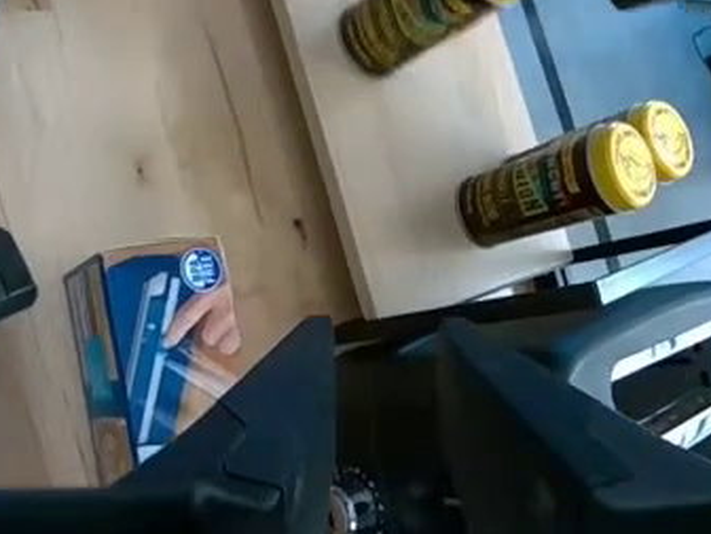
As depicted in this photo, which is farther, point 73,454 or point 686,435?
point 686,435

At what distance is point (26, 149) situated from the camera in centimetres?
32.4

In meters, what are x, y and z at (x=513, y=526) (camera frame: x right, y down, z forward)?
(0.017, 0.028, 0.077)

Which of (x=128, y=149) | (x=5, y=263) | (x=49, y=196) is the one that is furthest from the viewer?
(x=128, y=149)

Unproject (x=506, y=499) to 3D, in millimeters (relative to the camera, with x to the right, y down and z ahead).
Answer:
(17, 26, 79)

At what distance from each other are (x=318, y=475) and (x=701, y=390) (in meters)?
0.34

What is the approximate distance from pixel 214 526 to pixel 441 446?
289 mm

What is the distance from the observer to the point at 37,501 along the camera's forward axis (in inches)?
1.35

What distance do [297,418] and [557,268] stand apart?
453mm

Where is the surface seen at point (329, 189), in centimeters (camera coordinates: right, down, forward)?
(-1.6, -4.5, 38.9)

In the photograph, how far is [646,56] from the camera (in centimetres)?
262.2

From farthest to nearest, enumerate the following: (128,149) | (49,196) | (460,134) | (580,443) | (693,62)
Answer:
1. (693,62)
2. (460,134)
3. (128,149)
4. (49,196)
5. (580,443)

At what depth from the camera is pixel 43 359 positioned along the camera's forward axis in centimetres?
31.4

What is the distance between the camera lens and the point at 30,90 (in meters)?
0.33

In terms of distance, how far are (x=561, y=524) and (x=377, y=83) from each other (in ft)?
1.24

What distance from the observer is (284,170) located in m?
0.42

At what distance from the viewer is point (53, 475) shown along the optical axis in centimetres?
30.9

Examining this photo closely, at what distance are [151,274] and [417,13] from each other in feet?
0.65

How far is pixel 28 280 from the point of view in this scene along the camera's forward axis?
0.782 feet

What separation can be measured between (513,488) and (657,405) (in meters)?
0.29

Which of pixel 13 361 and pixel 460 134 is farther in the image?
pixel 460 134

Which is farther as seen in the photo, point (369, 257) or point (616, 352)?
point (369, 257)

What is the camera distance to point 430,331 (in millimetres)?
373
